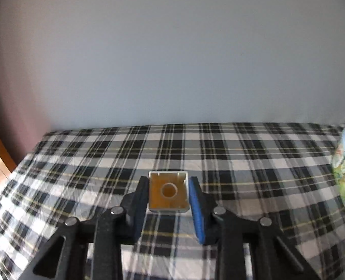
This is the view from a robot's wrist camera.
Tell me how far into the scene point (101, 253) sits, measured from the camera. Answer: It's roughly 4.5 cm from the lens.
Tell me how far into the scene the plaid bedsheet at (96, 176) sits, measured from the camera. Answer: It's roughly 21.3 cm from the lens.
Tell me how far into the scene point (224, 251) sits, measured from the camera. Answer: It's roughly 5.0 cm from the lens.
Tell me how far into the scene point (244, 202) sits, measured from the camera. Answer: It's roughly 16.0 cm from the lens.
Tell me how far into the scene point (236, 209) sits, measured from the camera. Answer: It's roughly 15.5 cm from the lens.
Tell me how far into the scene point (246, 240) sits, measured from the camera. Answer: It's roughly 6.1 cm from the lens.
